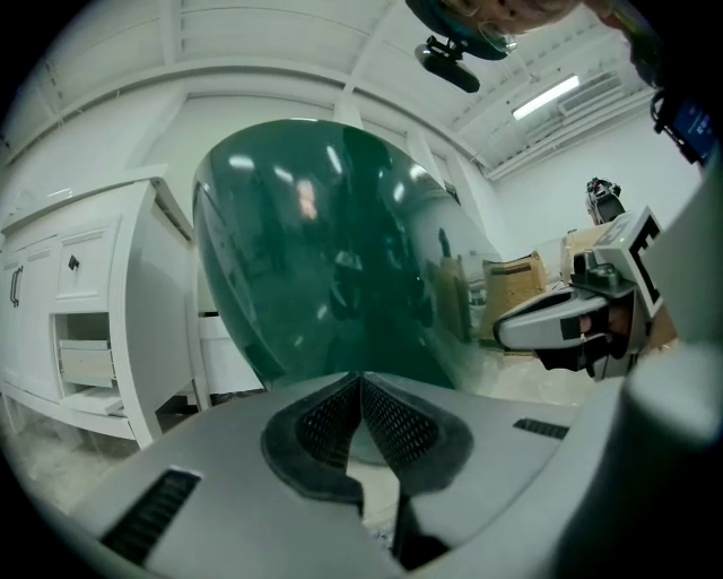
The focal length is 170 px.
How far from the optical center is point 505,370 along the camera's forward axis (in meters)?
0.607

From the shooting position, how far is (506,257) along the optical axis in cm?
217.2

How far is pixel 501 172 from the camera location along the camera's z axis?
2.378m

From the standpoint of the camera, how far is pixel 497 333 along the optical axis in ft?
0.498

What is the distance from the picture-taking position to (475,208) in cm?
203.7

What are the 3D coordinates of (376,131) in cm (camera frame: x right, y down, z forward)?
(19.4, -184.6, 158.8)

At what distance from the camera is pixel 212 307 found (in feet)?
2.344

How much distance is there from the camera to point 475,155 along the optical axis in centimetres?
232.8

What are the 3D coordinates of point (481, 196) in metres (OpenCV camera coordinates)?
(1.938, -1.478, 2.196)

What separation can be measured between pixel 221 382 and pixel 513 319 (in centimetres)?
94.2

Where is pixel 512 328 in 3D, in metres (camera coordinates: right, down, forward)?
(0.151, 0.039, 0.134)

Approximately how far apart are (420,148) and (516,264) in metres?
1.856

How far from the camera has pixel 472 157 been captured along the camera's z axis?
2383 mm

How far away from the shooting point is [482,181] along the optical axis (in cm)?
244.3
